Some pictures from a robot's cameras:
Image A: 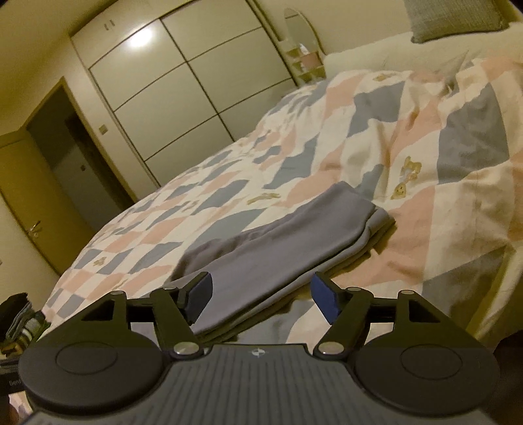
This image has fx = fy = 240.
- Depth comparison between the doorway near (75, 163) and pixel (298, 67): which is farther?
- The doorway near (75, 163)
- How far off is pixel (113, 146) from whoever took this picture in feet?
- 6.7 feet
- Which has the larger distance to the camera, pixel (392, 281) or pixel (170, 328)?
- Pixel (392, 281)
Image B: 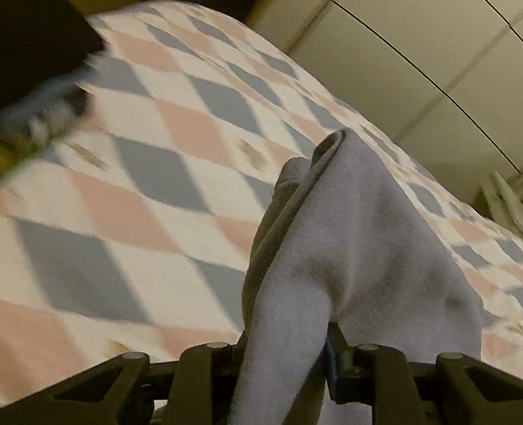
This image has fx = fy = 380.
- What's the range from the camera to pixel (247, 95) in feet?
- 3.1 feet
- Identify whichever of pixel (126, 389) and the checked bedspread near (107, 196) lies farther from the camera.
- The checked bedspread near (107, 196)
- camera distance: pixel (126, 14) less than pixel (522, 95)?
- Yes
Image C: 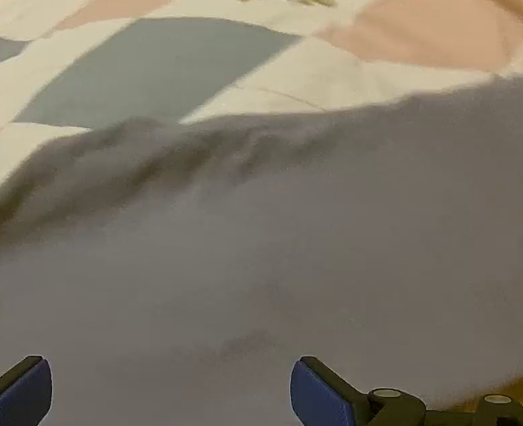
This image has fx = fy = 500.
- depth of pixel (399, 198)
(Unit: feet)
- 0.8 feet
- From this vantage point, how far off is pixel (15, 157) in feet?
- 1.1 feet
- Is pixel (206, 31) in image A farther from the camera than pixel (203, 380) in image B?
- Yes
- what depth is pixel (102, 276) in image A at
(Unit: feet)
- 2.4 feet
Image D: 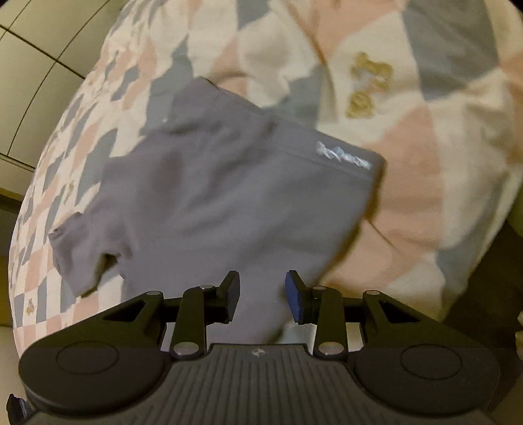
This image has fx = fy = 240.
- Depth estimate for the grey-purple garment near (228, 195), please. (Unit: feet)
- 0.8 feet
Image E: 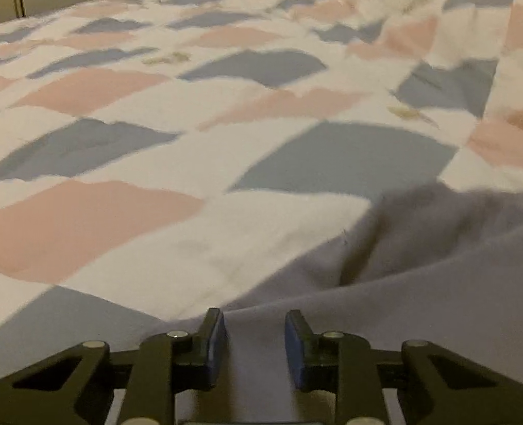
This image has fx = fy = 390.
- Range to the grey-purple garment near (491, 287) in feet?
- 0.6 feet
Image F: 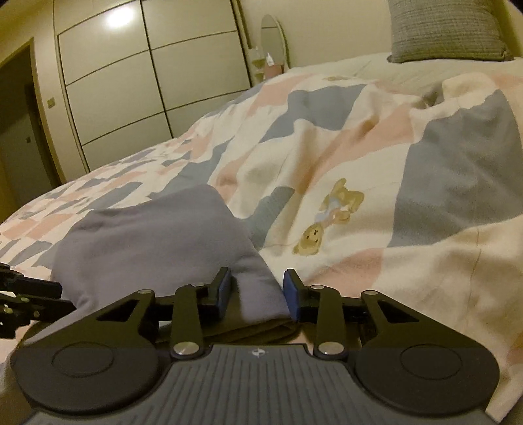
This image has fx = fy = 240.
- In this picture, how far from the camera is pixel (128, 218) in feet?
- 0.7 feet
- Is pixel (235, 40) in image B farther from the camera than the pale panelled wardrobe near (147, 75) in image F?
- No
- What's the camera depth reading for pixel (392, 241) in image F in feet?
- 0.4 feet
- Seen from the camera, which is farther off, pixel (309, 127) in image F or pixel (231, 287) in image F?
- Pixel (309, 127) in image F
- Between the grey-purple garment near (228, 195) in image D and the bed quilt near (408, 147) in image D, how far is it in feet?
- 0.6 feet
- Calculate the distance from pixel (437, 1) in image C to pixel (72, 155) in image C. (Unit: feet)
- 1.0 feet
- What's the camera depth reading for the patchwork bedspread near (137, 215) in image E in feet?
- 0.9 feet
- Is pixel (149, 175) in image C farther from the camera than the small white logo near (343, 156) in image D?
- Yes
